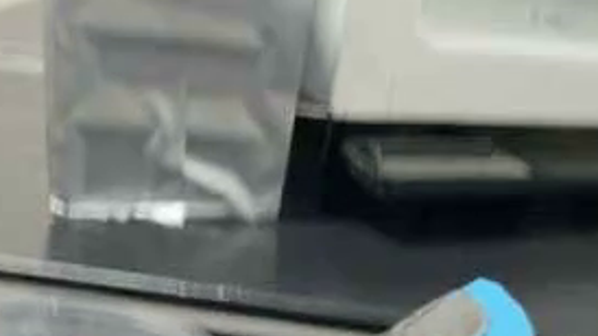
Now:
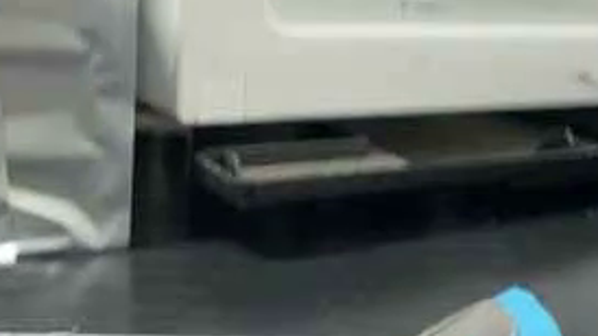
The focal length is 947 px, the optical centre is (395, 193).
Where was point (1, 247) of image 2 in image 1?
[172, 208]
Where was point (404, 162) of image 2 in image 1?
[524, 166]
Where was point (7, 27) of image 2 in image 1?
[200, 22]
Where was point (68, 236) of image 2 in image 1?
[228, 206]
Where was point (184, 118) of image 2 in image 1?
[336, 109]
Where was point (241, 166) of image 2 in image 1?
[381, 156]
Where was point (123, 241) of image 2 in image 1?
[273, 214]
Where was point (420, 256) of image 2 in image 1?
[531, 256]
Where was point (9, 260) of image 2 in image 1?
[179, 222]
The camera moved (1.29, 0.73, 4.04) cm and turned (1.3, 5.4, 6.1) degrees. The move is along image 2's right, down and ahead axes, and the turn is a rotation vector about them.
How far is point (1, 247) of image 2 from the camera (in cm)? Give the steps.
Match in image 1: (172, 208)
Lens distortion: small
Without the rotation = (172, 208) rotated by (-1.3, -5.4, -6.1) degrees = (79, 259)
Disparity in x = 79 - 1 = 78 px
Pixels from centre = 79 - 395 = -316 px
Depth = (focal length * move right - pixels from centre * move ahead) / disparity = (947 * 1.29 - (-316) * 4.04) / 78 = (1221.63 - (-1276.64)) / 78 = 2498.27 / 78 = 32.0 cm
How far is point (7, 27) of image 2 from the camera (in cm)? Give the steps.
Match in image 1: (200, 22)
Lens distortion: small
Without the rotation = (200, 22) rotated by (-1.3, -5.4, -6.1) degrees = (89, 67)
Disparity in x = 89 - 7 = 82 px
Pixels from centre = 89 - 395 = -306 px
Depth = (focal length * move right - pixels from centre * move ahead) / disparity = (947 * 1.29 - (-306) * 4.04) / 82 = (1221.63 - (-1236.24)) / 82 = 2457.87 / 82 = 30.0 cm
